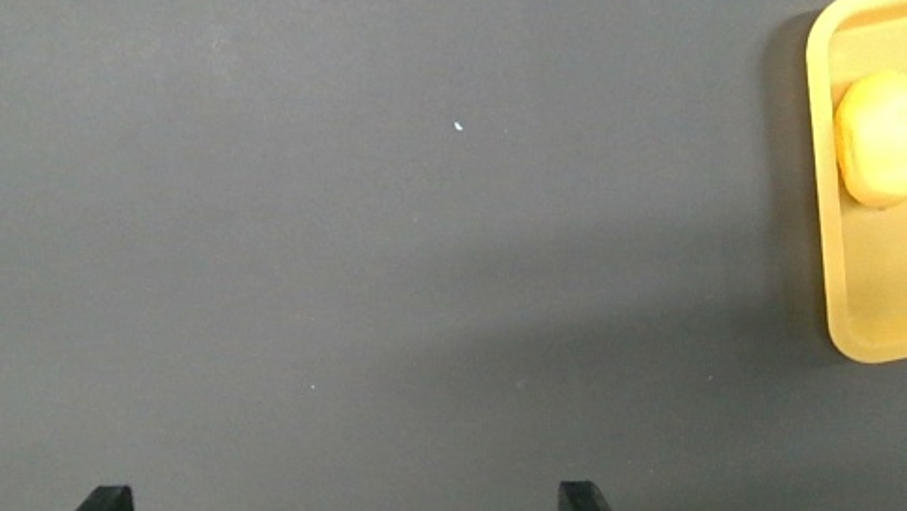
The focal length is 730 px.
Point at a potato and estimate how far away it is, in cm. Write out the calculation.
Location: (885, 137)
Endpoints: (886, 72), (886, 206)
Span in pixels = 206 - 72 = 134 px
Real span ≈ 9.0 cm
Depth = focal length × real span / span in pixels = 730 × 9.0 / 134 = 49.0 cm
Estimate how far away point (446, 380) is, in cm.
56.0
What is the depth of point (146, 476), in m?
0.578
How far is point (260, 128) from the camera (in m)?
0.520
